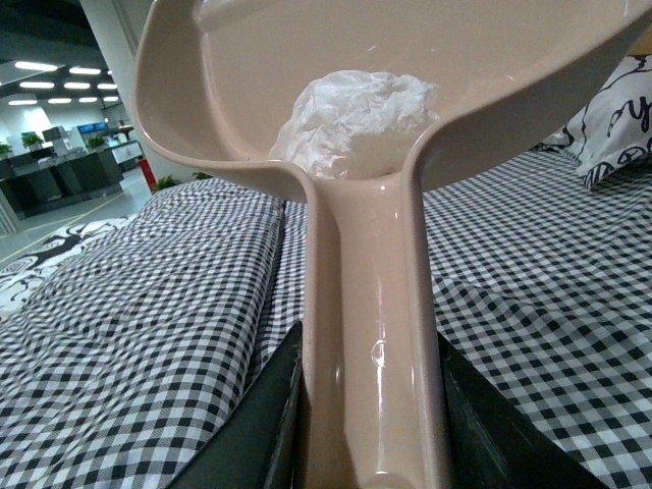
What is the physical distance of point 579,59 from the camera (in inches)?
3.73

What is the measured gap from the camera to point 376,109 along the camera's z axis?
0.153 m

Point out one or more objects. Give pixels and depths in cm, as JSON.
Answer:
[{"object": "beige dustpan", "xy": [256, 83], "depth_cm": 22.0}, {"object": "trash", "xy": [357, 126], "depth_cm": 14.8}]

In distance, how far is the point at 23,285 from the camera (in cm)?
103.4

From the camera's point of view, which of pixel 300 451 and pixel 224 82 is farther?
pixel 224 82

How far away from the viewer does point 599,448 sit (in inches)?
12.61

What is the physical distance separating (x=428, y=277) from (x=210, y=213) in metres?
1.018

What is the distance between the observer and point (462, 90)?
0.536 ft

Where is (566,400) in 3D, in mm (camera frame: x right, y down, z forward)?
(216, 135, 361)

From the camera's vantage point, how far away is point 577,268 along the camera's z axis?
544 millimetres

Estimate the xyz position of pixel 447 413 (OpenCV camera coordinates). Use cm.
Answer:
(2.3, 3.1, 7.8)

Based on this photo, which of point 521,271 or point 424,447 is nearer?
point 424,447

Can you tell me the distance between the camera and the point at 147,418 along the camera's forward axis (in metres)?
0.365

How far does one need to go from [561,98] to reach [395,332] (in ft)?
0.248

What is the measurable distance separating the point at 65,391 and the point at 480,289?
52.3cm

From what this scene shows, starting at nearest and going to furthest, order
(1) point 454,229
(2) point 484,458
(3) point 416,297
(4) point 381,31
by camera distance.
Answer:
(2) point 484,458 → (3) point 416,297 → (4) point 381,31 → (1) point 454,229

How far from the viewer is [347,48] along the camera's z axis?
197mm

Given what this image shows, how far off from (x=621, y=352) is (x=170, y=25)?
1.526ft
